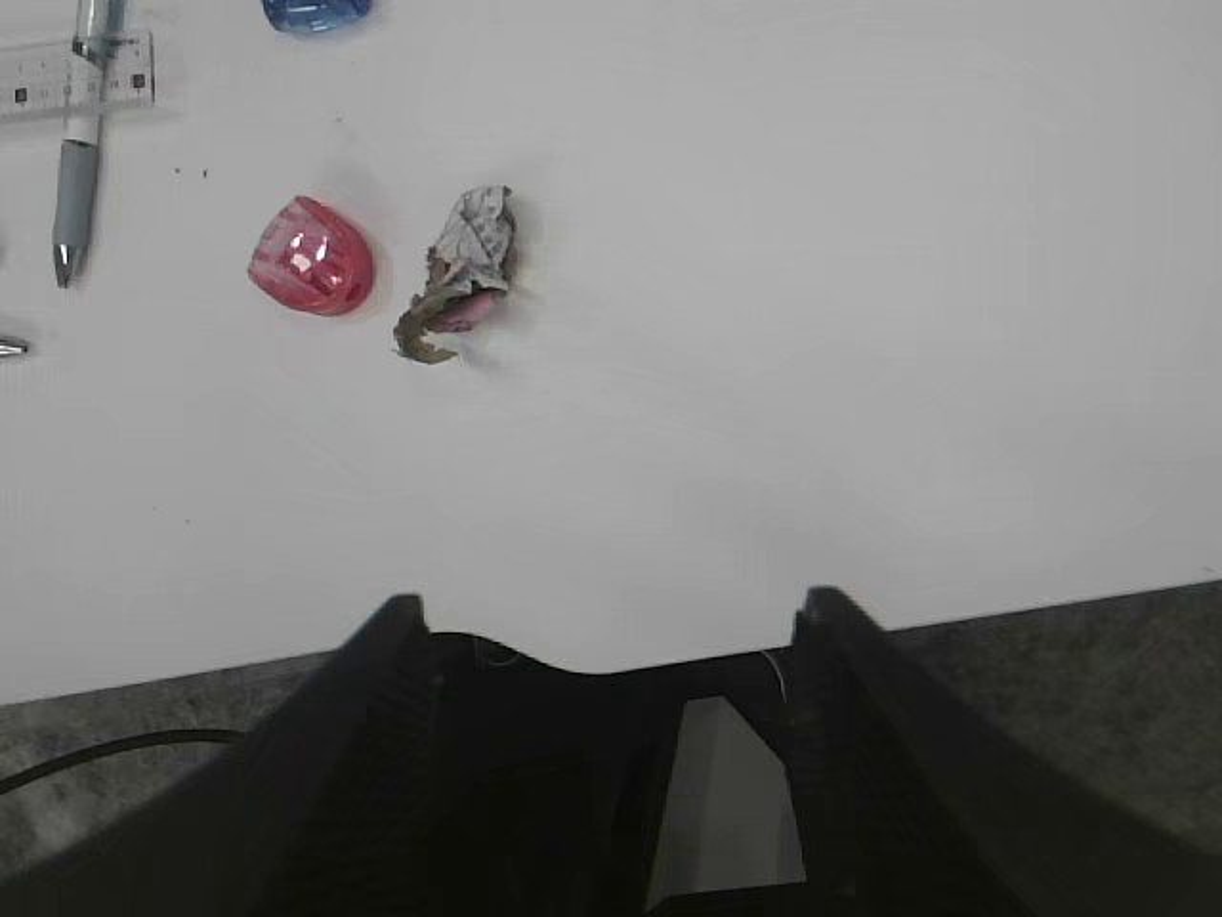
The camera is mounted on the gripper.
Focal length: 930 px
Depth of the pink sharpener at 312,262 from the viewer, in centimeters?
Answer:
Around 33.5 cm.
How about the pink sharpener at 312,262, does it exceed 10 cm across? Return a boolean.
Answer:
false
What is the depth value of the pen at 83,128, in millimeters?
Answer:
Its depth is about 359 mm.
